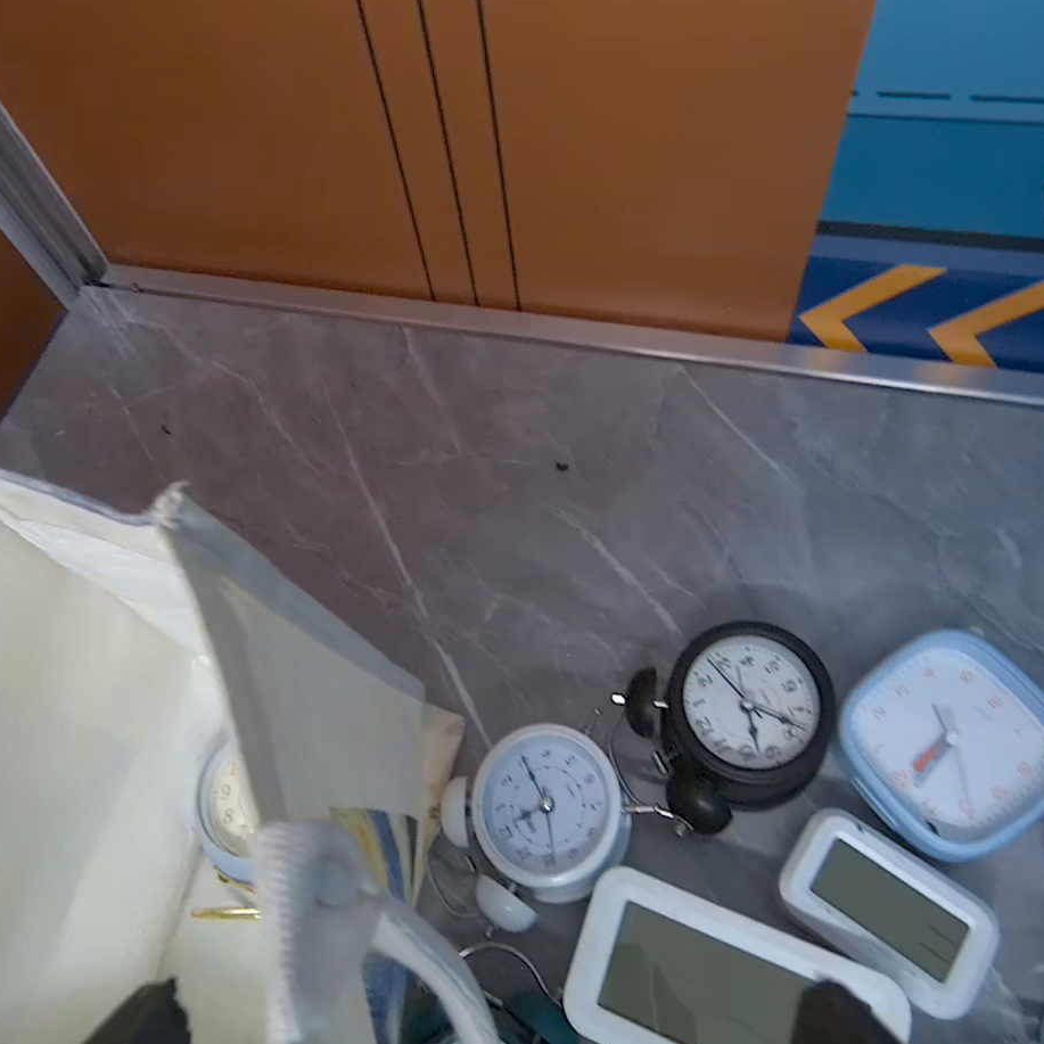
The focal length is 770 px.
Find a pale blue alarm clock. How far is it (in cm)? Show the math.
Position in the image: (956, 740)
Endpoints: (881, 815), (1028, 677)
Apparent span = sqrt((1028 - 881)^2 + (815 - 677)^2) = 202 px
Real span ≈ 9.7 cm
Depth = focal length * real span / apparent span = 770 * 9.7 / 202 = 37.0 cm
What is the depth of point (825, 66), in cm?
42.0
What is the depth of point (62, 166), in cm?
63.2
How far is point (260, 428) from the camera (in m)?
0.581
